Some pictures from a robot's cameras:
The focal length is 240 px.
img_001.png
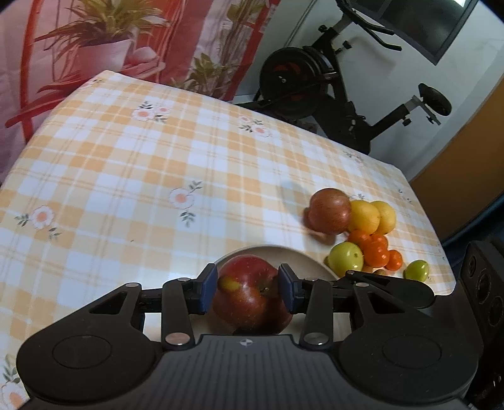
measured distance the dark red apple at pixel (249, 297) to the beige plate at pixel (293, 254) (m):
0.120
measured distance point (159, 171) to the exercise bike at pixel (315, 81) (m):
1.214
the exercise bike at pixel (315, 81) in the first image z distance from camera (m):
1.144
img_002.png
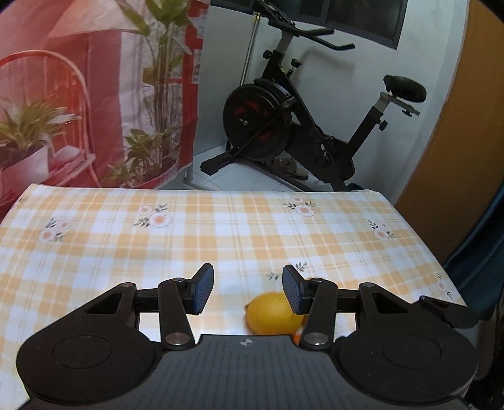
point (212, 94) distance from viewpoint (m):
1.315
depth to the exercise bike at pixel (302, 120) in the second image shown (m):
1.111
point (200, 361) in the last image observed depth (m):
0.050
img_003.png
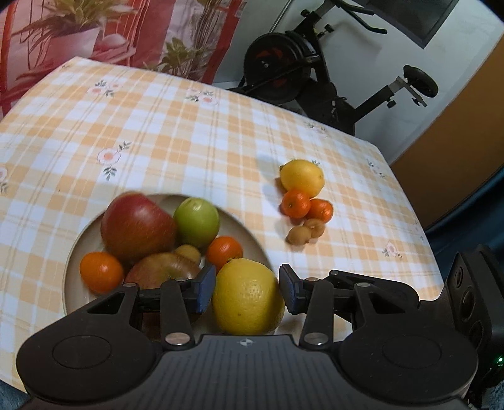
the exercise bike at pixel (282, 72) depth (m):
1.187
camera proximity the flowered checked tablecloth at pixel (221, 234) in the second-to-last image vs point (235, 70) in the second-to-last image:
flowered checked tablecloth at pixel (221, 234) in the second-to-last image
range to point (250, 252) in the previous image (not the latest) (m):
0.350
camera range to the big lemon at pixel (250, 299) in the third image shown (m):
0.139
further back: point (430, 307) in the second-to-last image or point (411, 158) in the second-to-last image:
point (411, 158) in the second-to-last image
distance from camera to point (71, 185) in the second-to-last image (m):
0.517
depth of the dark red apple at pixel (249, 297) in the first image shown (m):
0.143
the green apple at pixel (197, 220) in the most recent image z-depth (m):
0.204
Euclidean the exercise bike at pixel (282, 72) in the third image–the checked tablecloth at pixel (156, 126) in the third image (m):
1.166
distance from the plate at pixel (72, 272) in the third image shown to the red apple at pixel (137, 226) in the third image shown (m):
0.075
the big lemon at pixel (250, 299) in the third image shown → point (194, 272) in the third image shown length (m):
0.047
